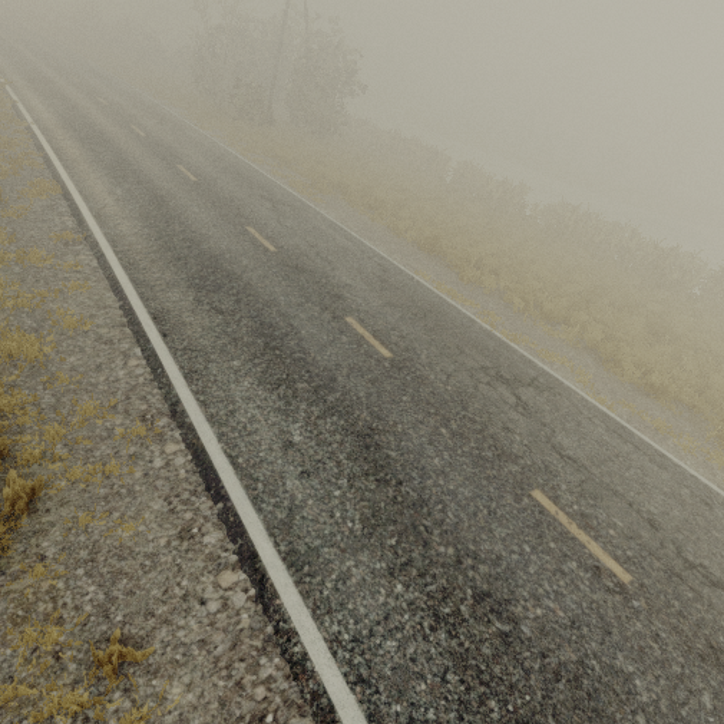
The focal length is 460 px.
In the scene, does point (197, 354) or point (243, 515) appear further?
point (197, 354)

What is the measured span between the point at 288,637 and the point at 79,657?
1709 millimetres

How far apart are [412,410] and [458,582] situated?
2.86 m

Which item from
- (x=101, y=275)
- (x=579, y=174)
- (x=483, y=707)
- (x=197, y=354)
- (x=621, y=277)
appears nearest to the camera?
(x=483, y=707)

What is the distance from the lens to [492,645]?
180 inches

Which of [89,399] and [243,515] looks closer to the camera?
[243,515]

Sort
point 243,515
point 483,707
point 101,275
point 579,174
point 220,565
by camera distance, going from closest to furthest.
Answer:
point 483,707 → point 220,565 → point 243,515 → point 101,275 → point 579,174

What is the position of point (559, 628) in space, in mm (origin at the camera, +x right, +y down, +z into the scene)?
(2101, 2790, 4836)

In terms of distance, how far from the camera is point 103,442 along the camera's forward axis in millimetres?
5958

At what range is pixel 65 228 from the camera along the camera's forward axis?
35.1 feet

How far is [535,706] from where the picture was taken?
4.21 meters

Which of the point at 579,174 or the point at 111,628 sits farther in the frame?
the point at 579,174

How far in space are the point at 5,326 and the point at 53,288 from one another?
1397mm

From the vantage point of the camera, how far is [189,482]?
5690mm

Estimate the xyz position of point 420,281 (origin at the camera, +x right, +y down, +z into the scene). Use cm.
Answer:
(169, -228, 1266)

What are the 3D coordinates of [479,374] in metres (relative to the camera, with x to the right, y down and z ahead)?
(2.33, 0.23, 8.88)

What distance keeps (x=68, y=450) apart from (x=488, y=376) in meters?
6.83

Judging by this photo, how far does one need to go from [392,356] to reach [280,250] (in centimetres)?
500

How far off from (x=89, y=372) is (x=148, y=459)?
2021 millimetres

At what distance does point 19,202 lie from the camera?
446 inches

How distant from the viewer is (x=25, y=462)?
17.7 ft

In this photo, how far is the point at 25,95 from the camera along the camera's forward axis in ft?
66.6

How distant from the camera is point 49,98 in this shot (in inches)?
818
